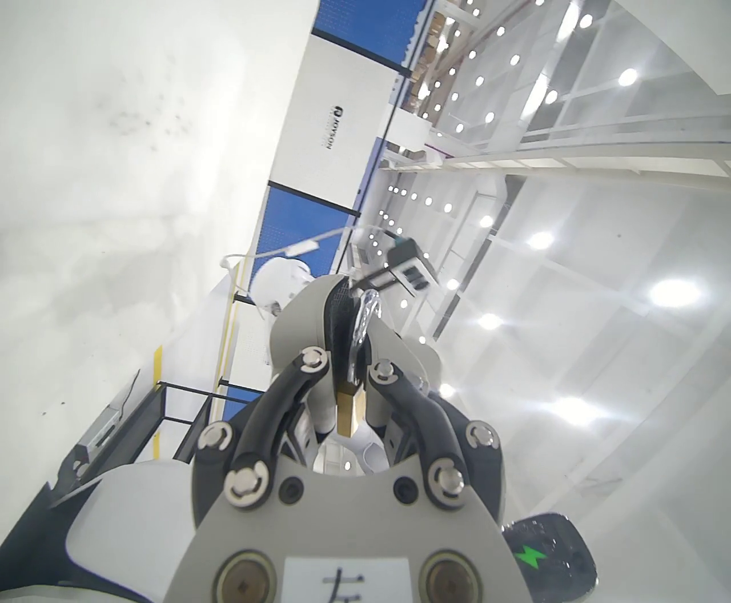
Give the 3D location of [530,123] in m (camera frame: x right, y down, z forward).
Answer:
(5.366, -5.481, 8.005)

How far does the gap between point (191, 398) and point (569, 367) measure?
780.0 centimetres

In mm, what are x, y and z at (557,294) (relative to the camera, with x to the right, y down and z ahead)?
(5255, -188, 6960)

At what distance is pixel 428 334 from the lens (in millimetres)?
10745

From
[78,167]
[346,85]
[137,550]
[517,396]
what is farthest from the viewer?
[517,396]

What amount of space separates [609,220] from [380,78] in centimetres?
674.9

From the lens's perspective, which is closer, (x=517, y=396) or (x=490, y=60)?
(x=517, y=396)

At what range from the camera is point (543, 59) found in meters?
7.352

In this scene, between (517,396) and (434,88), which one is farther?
(434,88)

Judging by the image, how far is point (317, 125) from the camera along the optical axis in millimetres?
2673

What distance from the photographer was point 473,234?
986.9cm

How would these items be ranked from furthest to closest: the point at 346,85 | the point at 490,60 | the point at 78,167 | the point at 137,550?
the point at 490,60 → the point at 346,85 → the point at 137,550 → the point at 78,167

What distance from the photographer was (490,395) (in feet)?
26.762

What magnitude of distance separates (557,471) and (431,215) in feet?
31.609

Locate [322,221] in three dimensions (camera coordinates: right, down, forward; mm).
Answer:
(-384, -919, 3117)

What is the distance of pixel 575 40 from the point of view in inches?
264.71

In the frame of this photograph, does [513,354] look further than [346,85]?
Yes

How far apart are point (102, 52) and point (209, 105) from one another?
151mm

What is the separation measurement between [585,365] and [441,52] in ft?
43.985

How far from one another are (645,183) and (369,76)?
22.583 ft

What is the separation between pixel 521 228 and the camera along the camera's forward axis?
8286 mm

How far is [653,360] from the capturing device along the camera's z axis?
4.933m

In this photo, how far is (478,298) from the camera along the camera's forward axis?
933.8cm
